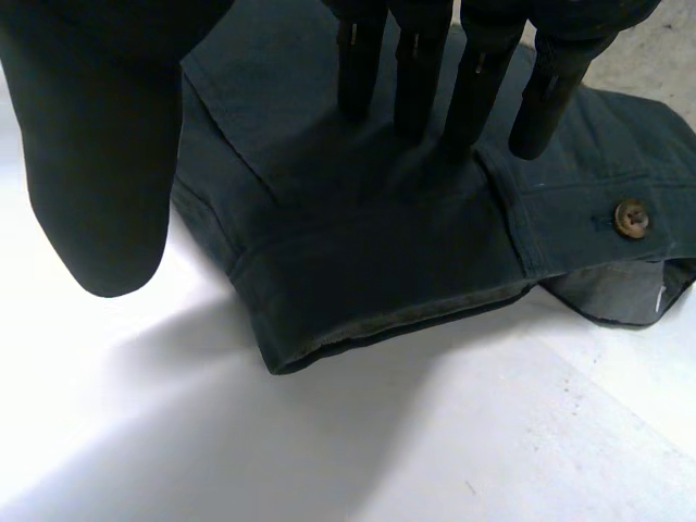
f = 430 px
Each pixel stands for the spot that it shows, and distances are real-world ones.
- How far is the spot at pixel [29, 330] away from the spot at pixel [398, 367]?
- 12.3 centimeters
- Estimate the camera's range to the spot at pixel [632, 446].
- 17.9 centimeters
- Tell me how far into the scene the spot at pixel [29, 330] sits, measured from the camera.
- 12.9 centimeters
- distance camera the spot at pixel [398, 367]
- 16.4 centimeters
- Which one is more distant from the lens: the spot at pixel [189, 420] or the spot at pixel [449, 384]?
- the spot at pixel [449, 384]
